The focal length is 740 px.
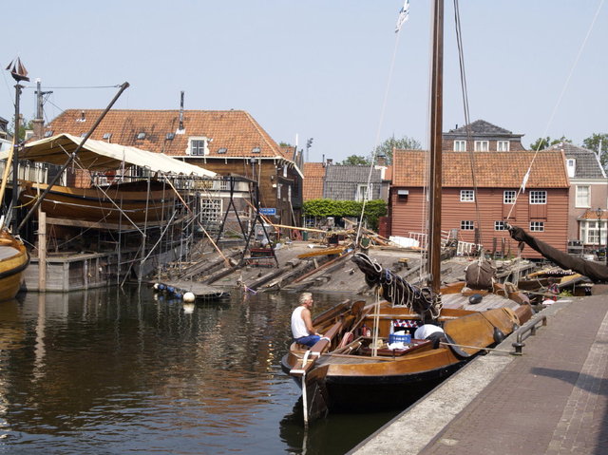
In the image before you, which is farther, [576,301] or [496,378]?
[576,301]

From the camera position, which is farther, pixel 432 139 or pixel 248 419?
pixel 432 139

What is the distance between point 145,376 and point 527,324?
8.93m

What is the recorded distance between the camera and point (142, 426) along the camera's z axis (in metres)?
13.3

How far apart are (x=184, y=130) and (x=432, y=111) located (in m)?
40.7

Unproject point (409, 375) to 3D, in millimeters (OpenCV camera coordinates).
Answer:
(1920, 2686, 13375)

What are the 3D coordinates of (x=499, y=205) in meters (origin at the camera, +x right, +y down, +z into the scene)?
(13.94, -1.56, 52.72)

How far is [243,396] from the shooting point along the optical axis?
15.6 meters

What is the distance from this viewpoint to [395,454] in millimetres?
8344

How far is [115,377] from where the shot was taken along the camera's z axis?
56.2ft

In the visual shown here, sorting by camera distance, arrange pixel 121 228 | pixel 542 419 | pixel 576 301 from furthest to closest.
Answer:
pixel 121 228 > pixel 576 301 > pixel 542 419

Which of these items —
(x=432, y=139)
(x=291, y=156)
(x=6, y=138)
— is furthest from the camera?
(x=291, y=156)

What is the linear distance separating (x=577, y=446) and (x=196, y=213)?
38087 millimetres

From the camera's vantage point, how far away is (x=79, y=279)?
34.7 meters

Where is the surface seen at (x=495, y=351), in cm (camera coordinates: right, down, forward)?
(390, 254, 1505)

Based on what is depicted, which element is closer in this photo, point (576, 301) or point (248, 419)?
point (248, 419)

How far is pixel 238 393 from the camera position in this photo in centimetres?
1586

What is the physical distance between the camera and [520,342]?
14.9 metres

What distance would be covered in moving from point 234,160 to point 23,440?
44238 mm

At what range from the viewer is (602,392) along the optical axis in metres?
11.3

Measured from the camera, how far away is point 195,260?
42219mm

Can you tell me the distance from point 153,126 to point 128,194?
21.0 meters

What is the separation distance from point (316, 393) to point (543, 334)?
725 cm
